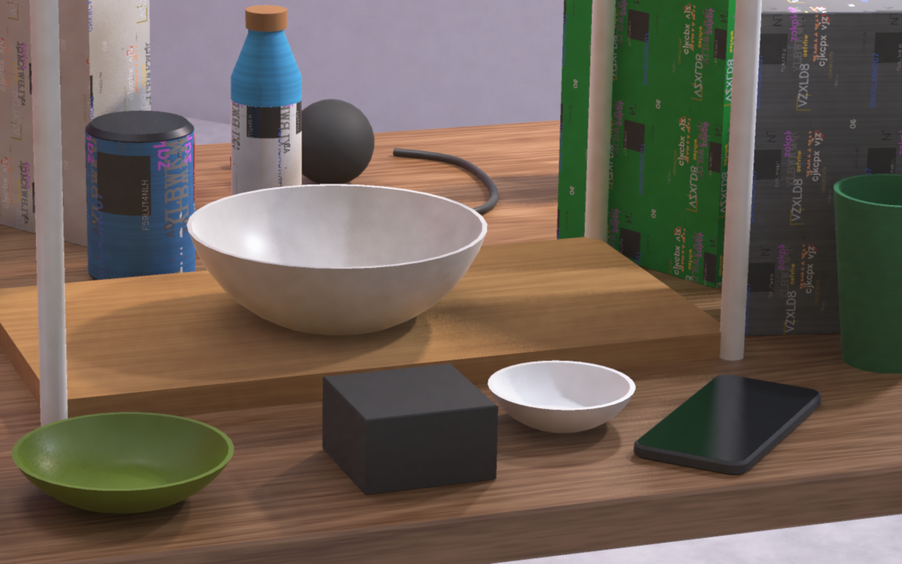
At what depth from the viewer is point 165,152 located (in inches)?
75.73

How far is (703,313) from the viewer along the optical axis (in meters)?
1.869

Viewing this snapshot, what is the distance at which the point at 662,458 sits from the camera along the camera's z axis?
65.10 inches

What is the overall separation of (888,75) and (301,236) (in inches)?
15.85

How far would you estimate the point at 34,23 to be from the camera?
1612mm

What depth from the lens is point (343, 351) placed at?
5.848 ft

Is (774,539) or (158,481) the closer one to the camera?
(158,481)

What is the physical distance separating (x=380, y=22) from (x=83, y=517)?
3478mm

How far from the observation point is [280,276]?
1754 millimetres

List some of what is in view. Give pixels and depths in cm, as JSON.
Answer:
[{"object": "can", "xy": [139, 194], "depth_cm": 192.6}, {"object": "phone", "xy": [728, 424], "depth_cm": 169.5}]

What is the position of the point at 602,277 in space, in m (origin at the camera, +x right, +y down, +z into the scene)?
(0.103, -0.003, 1.941)

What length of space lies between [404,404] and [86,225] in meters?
0.501

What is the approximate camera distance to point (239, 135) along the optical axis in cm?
206.2

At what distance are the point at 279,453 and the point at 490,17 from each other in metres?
3.272

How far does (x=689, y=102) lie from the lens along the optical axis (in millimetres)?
1961

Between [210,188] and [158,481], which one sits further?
[210,188]

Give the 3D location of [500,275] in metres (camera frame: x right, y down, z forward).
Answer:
(0.034, -0.005, 1.941)

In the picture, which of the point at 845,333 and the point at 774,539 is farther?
the point at 774,539
